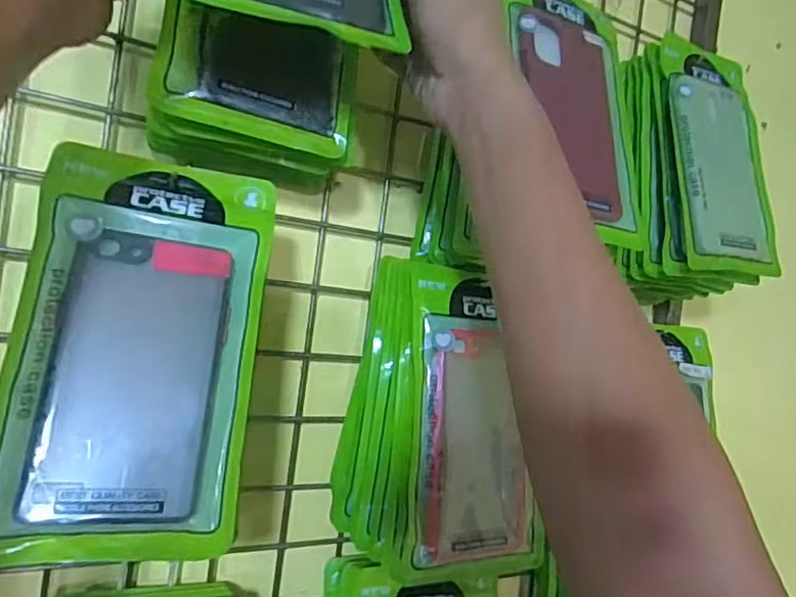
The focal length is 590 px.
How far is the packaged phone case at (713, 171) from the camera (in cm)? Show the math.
Edge pixels: (693, 45), (732, 272)
Real size ≈ 20.3 cm
Size in pixels = √((732 − 693)² + (272 − 45)²) = 230 px
Distance = focal length × real size ÷ size in pixels = 590 × 20.3 ÷ 230 = 52.1 cm
